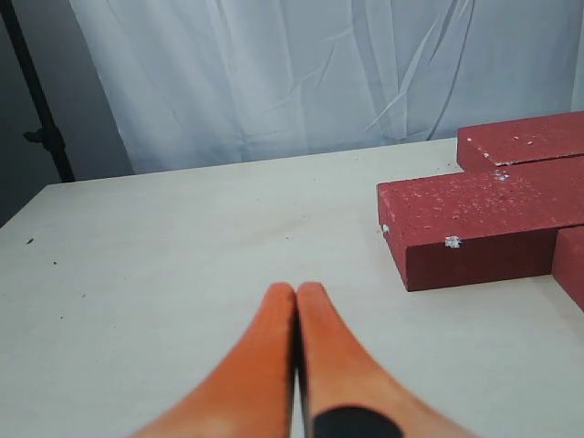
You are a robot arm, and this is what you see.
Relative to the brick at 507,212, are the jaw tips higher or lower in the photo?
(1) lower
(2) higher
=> (1) lower
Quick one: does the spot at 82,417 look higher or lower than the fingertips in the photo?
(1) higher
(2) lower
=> (2) lower
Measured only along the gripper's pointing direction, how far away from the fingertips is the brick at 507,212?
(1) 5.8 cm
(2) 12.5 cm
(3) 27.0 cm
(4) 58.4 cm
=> (3) 27.0 cm
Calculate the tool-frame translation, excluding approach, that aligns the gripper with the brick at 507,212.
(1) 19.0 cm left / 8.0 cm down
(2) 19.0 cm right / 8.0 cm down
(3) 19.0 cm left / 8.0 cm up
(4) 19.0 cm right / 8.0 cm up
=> (2) 19.0 cm right / 8.0 cm down
